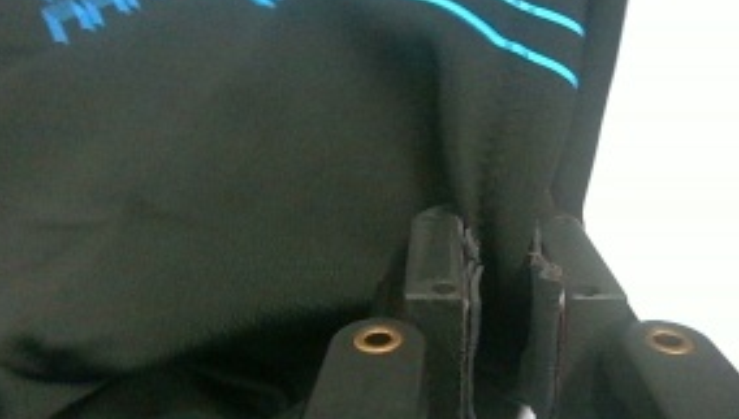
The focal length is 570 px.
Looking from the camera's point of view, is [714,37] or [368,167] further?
[714,37]

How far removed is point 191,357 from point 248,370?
0.012m

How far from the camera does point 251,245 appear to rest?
0.141m

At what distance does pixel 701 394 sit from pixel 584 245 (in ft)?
0.111

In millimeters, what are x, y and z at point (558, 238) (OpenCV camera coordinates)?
(32, 5, 91)

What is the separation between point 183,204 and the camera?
0.151 meters

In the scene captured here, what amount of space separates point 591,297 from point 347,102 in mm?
107

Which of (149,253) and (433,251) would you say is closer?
(433,251)

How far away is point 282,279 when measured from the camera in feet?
0.435

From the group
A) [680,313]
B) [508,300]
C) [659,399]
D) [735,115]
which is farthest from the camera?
[735,115]

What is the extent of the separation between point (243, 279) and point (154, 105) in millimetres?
72

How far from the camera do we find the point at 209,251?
0.461 ft

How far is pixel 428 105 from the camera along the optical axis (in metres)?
0.157

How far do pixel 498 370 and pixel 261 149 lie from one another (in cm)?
8.9

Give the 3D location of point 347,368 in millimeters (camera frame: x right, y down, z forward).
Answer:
(-2, 19, 67)

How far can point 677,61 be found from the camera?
181mm

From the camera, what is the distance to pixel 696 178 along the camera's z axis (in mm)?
157

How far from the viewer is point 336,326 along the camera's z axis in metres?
0.128

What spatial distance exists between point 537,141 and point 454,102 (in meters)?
0.024

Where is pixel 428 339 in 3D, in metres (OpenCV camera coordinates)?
(0.008, 0.018, 0.079)

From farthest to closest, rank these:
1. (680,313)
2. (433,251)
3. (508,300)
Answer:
(680,313) > (508,300) > (433,251)

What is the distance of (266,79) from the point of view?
173mm

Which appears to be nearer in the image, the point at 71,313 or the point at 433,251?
the point at 433,251
